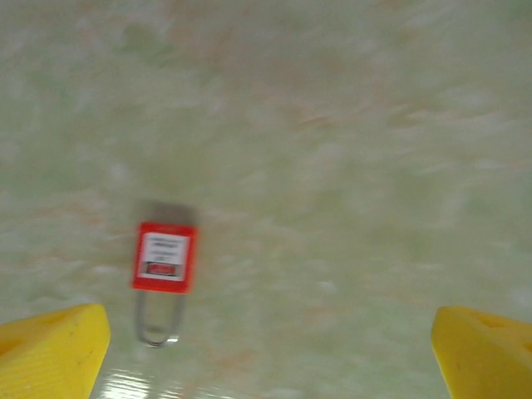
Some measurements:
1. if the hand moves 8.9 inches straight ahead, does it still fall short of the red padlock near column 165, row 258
No.
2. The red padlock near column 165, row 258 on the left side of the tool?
Yes.
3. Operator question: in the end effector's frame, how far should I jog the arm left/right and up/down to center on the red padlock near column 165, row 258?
2.8 inches to the left / 2.7 inches down.
